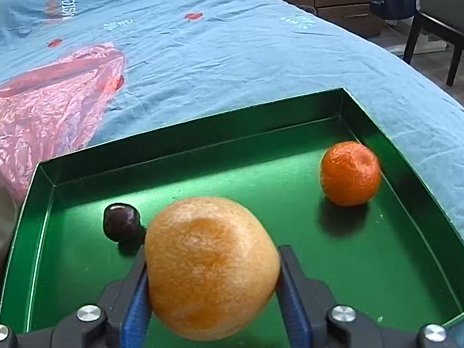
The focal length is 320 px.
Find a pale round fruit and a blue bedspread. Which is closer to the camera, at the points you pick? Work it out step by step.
Pale round fruit: pixel (211, 258), depth ≈ 9.0 cm
Blue bedspread: pixel (205, 45), depth ≈ 47.6 cm
Depths: 9.0 < 47.6
Closer to the camera: pale round fruit
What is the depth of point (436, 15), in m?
0.724
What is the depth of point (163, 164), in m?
0.285
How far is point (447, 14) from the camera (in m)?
0.681
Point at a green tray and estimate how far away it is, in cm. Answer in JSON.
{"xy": [393, 258], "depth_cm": 18.2}
